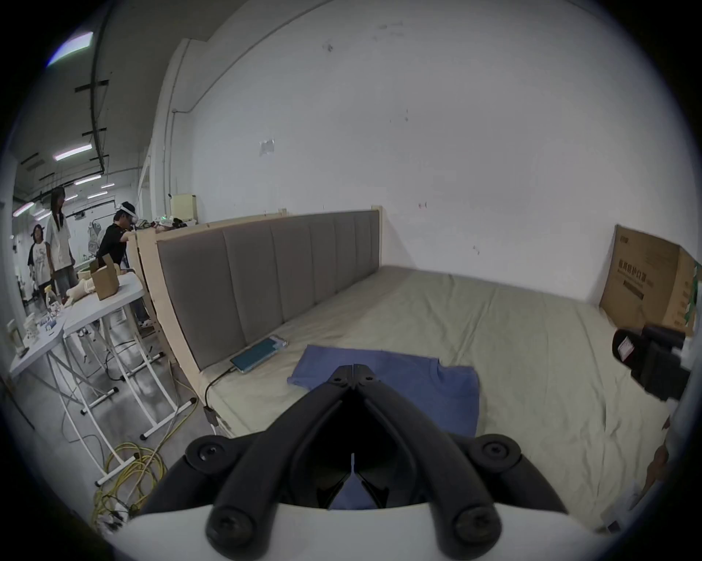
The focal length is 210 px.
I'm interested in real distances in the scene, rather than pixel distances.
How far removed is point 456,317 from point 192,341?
0.817 m

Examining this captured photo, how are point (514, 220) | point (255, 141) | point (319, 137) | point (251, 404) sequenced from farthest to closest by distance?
point (255, 141) > point (319, 137) > point (514, 220) > point (251, 404)

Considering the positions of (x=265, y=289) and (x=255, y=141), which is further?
(x=255, y=141)

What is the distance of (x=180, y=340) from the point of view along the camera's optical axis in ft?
1.227

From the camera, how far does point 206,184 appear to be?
230.9 centimetres

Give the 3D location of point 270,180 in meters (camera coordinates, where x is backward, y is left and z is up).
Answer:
(-1.650, 0.735, 0.909)

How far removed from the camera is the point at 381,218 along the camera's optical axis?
3.994 feet

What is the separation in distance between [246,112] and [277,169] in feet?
3.204

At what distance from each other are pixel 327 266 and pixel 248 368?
50.0cm

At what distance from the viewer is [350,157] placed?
122.5cm

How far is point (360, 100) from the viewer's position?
3.408 ft

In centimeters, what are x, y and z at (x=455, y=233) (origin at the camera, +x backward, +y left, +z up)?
(-106.0, -58.5, 26.8)

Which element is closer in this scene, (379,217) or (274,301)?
(274,301)

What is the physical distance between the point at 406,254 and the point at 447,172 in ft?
1.815

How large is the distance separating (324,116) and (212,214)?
2.126m

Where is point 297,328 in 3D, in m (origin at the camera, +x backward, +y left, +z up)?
(-0.652, 0.175, -0.152)

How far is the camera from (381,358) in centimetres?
50.5

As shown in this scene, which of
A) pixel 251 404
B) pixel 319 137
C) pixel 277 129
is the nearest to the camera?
pixel 251 404

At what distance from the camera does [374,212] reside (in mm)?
1131

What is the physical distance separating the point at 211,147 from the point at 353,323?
10.143 ft

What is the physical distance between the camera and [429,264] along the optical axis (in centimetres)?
119.9

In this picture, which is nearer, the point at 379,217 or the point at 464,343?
the point at 464,343

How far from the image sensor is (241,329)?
1.745 feet
